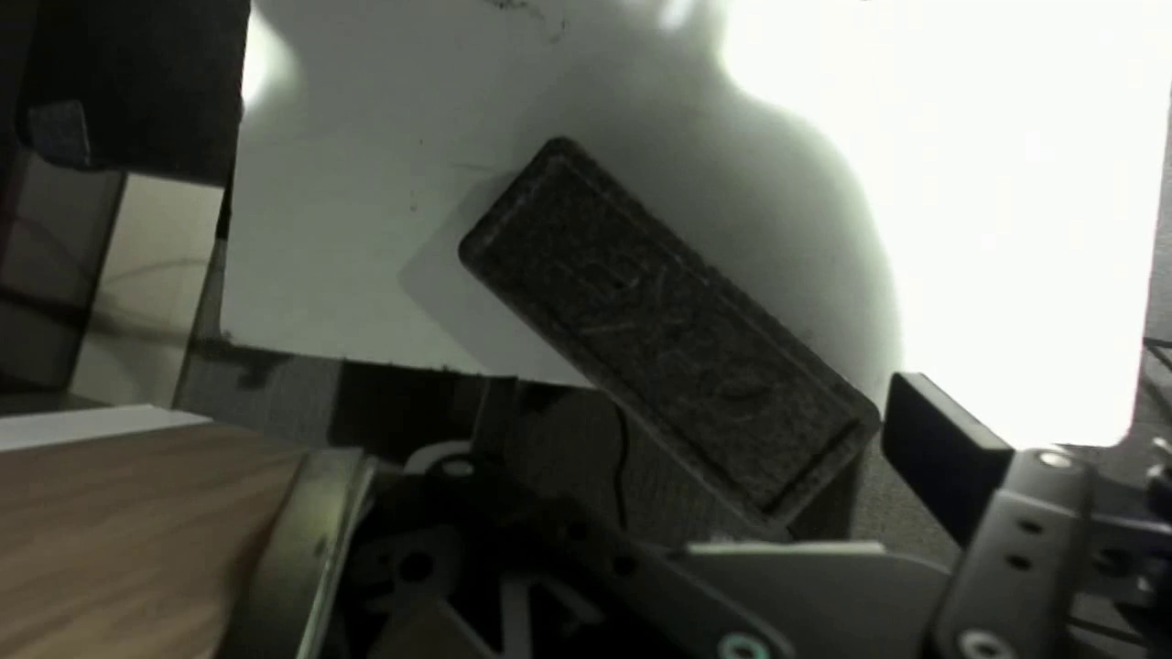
The overall length of the dark grey felt block @ (668, 329) works out to 120 mm.
The dark grey felt block @ (668, 329) measures 46 mm across.
